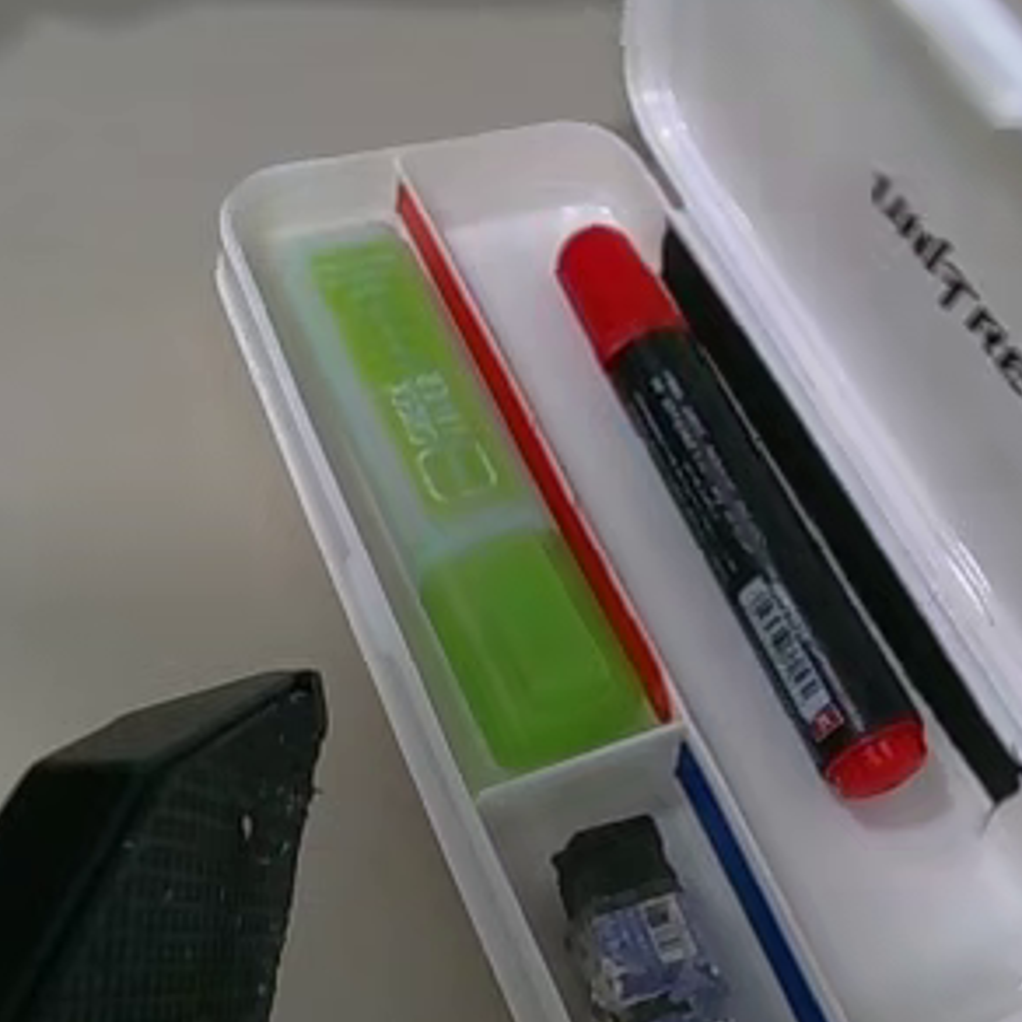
[request] Give me the range from the camera to the marker @ (838, 691). Measure in cm.
[reply] 22.9
[request] Does the marker @ (838, 691) fit in 0.7 cm of space side to side? Yes or no?
[reply] no
[request] Is the lime-green highlighter @ (551, 691)'s width under 5 cm? Yes or no?
[reply] yes
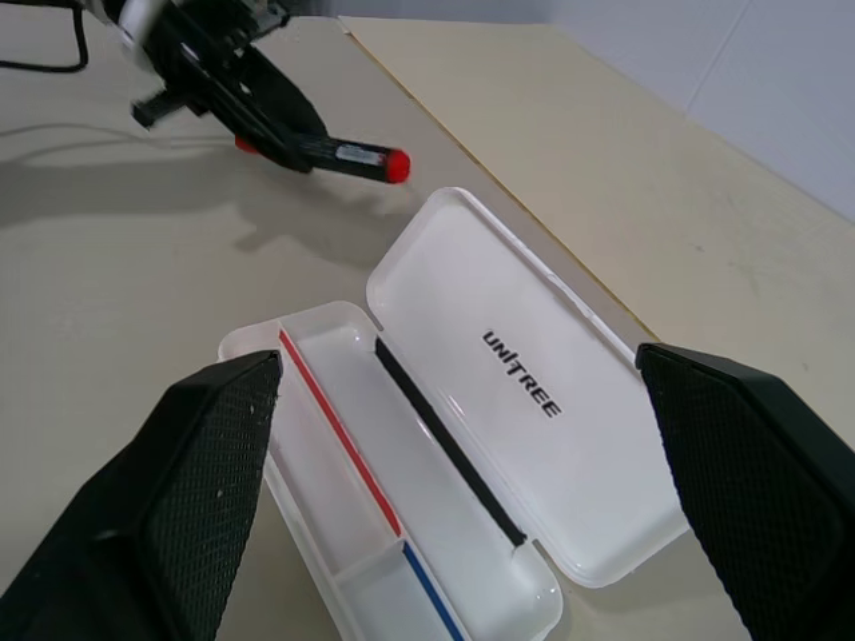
[request] Give me the range from the camera to the marker @ (357, 159). Measure in cm.
[reply] 31.7
